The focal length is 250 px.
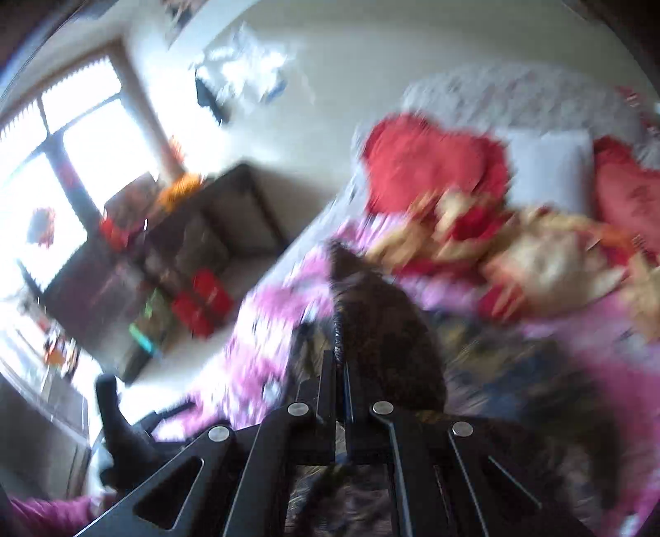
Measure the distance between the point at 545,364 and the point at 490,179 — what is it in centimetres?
47.8

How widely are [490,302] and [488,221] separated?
107mm

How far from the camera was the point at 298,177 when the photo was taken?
4.628 feet

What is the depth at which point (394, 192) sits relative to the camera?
634 millimetres

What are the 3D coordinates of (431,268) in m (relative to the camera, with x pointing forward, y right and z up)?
(0.314, 0.129, 0.032)

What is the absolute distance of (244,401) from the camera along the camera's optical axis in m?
0.343

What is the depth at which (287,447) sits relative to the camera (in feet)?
0.199

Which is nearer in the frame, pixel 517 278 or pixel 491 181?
pixel 517 278

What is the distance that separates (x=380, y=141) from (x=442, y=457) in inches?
32.61

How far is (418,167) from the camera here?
580 millimetres

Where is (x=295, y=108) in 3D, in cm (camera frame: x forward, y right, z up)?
(105.3, -19.0, 95.2)

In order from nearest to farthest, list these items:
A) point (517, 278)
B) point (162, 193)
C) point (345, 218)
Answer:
point (517, 278), point (345, 218), point (162, 193)

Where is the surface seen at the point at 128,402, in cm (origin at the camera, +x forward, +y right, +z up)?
(133.4, -155.2, -83.8)

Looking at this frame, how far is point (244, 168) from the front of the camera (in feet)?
4.904

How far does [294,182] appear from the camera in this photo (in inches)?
57.19

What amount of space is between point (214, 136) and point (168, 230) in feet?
2.654

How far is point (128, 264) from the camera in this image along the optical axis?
1.597m

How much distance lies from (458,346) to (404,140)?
624 millimetres

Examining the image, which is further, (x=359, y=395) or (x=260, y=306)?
(x=260, y=306)

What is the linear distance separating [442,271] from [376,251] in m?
0.107

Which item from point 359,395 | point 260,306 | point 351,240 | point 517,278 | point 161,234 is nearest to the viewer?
point 359,395

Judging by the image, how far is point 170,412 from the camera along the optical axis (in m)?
0.253
